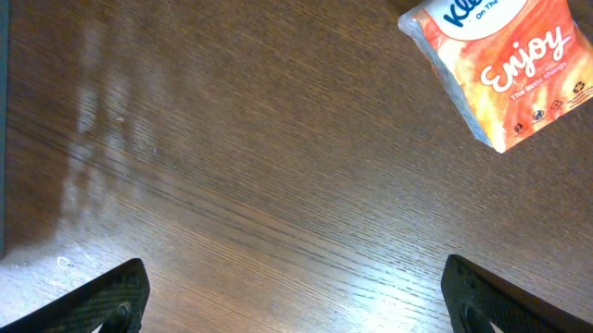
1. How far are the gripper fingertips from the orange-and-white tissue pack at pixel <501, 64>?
0.113 m, roughly.
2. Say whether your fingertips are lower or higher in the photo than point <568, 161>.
In the photo, the fingertips appear lower than point <568, 161>.
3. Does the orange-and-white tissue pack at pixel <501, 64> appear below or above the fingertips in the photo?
In the photo, the orange-and-white tissue pack at pixel <501, 64> is above the fingertips.
